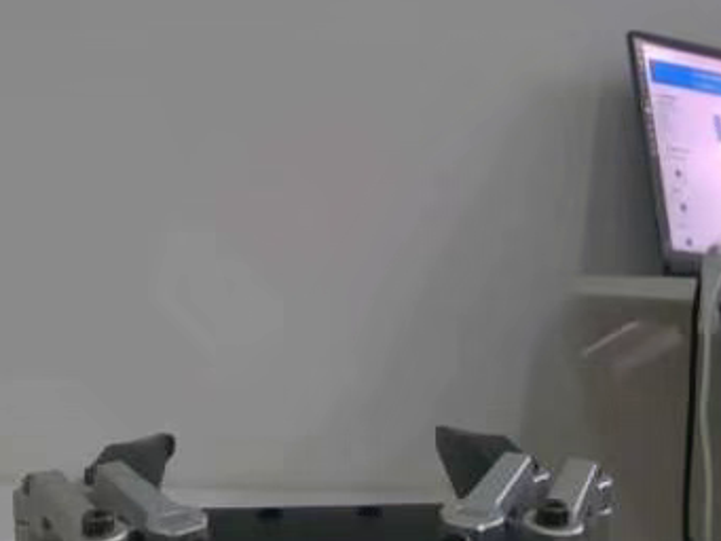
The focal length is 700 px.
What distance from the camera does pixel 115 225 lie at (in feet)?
1.893

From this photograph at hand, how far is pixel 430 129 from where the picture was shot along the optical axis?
66.9 cm

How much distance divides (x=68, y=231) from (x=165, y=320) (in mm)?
111

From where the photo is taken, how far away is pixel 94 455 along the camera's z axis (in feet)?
1.891

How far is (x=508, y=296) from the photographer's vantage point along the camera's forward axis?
0.696 metres

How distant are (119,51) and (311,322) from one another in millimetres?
287

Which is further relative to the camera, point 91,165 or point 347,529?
point 91,165

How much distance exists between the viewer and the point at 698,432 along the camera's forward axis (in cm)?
48.8

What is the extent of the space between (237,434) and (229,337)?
0.088m

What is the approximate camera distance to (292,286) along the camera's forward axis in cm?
62.8

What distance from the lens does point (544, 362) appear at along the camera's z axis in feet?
2.329

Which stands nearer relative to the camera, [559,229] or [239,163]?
[239,163]

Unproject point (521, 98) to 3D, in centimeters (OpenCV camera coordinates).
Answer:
(15.3, -16.6, 70.0)

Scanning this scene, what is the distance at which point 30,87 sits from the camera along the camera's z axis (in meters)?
0.554

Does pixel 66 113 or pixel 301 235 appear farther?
pixel 301 235

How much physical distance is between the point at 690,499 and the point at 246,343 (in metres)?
0.361

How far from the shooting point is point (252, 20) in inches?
24.16

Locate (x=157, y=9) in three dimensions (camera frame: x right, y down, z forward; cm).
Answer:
(-17.4, -22.3, 58.7)

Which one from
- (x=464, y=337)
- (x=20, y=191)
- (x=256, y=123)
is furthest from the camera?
(x=464, y=337)

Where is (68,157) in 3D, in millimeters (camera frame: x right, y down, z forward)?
(-244, -95, 564)

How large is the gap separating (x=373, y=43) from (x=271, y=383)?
0.324m

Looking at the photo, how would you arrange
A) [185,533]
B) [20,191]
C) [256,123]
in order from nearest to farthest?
1. [185,533]
2. [20,191]
3. [256,123]

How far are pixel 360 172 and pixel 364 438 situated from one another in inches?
9.73
